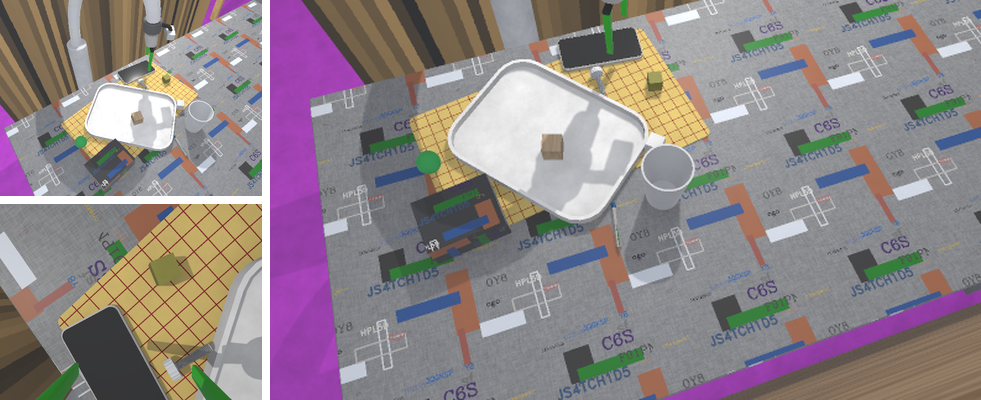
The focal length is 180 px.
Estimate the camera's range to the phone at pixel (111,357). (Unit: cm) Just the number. 20.6
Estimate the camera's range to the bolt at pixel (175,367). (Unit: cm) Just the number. 18.9
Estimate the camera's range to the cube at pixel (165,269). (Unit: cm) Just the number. 18.0
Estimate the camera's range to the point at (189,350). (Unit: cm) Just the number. 21.0
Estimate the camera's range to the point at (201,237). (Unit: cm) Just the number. 20.1
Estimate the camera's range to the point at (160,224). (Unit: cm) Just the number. 20.2
